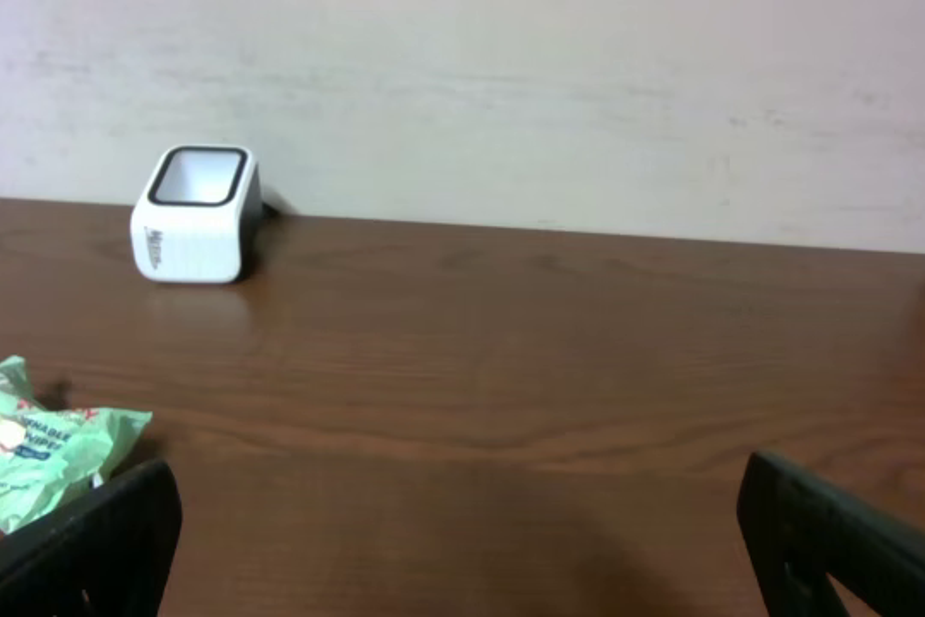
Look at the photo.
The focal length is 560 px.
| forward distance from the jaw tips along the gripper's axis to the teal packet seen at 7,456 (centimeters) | 13.1 |
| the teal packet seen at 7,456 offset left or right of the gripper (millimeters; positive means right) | -207 |
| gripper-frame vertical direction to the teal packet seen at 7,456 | down |
